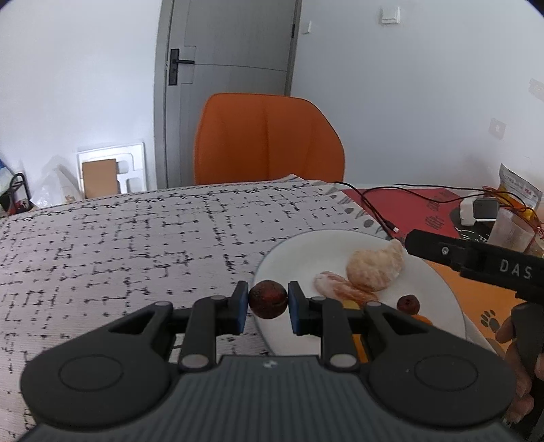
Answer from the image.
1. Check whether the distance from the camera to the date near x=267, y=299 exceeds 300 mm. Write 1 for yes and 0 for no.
0
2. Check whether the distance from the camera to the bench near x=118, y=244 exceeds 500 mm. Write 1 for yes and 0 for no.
0
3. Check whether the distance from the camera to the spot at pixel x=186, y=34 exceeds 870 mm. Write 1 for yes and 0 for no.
1
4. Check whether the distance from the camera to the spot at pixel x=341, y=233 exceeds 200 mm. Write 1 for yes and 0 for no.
1
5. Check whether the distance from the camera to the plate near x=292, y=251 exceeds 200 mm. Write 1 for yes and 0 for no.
1
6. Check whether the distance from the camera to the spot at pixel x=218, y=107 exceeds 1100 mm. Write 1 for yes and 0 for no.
0
